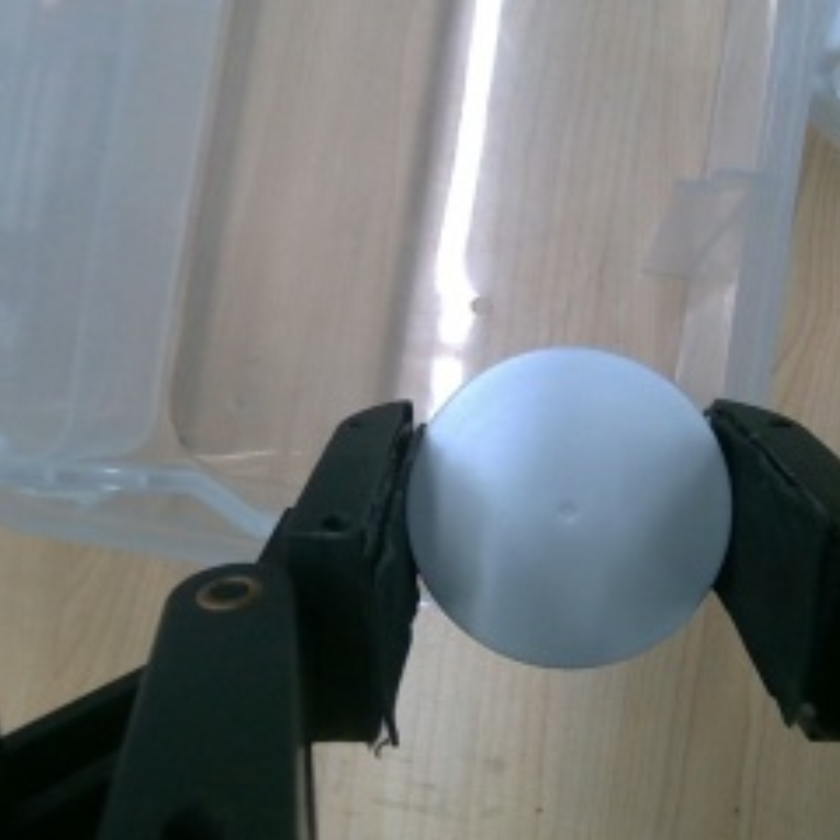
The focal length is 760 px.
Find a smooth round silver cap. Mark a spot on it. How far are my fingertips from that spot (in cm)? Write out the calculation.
Where the fingertips would meet: at (548, 470), depth ≈ 11.4 cm
Smooth round silver cap: at (568, 495), depth ≈ 8.0 cm
Ahead = object depth - fingertip depth = 8.0 - 11.4 = -3.4 cm
Right of the fingertips ≈ -0.1 cm
Down from the fingertips ≈ 0.0 cm
Distance = √(ahead² + right² + down²) = √((-3.4)² + (-0.1)² + 0.0²) = 3.4 cm
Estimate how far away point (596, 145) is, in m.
0.257
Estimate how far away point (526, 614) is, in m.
0.081
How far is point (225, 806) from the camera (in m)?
0.046
